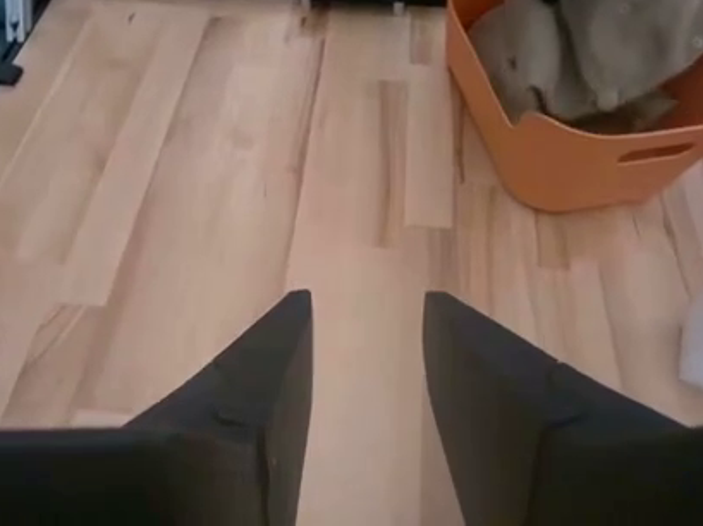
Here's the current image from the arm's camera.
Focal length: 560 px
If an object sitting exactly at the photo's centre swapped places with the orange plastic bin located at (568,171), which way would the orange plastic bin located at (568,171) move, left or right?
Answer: Left
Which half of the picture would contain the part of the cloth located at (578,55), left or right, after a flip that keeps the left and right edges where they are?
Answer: Right
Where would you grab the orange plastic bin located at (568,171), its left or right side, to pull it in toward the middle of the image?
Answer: Left
